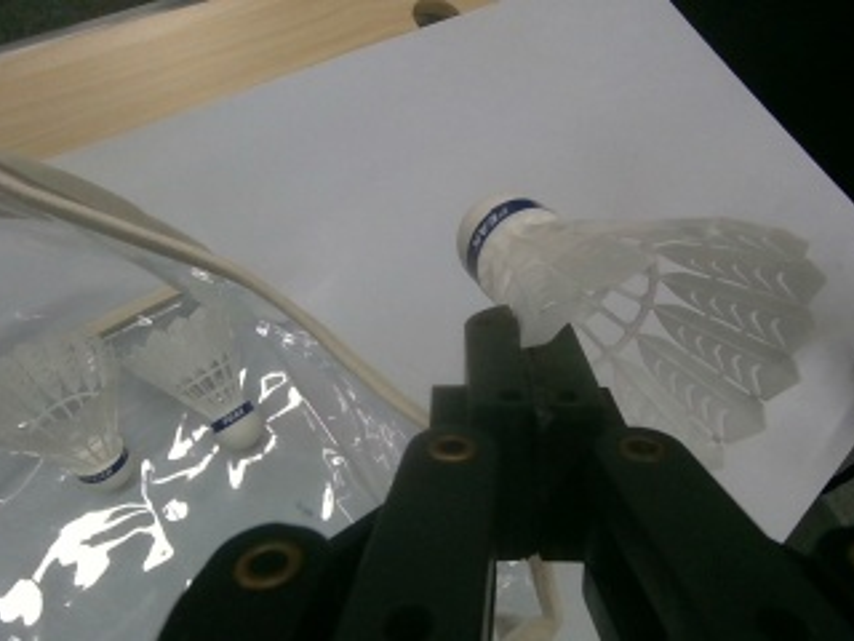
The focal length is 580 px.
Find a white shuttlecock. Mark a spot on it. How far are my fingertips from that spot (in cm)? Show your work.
Where the fingertips would meet: at (506, 359), depth ≈ 11.4 cm
White shuttlecock: at (38, 407), depth ≈ 26.3 cm
Ahead = object depth - fingertip depth = 26.3 - 11.4 = 14.9 cm
Right of the fingertips ≈ -20.1 cm
Down from the fingertips ≈ 3.2 cm
Total distance = √(ahead² + right² + down²) = √(14.9² + (-20.1)² + 3.2²) = 25.2 cm
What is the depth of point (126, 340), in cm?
33.4
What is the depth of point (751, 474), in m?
0.43
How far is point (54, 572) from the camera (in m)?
0.29
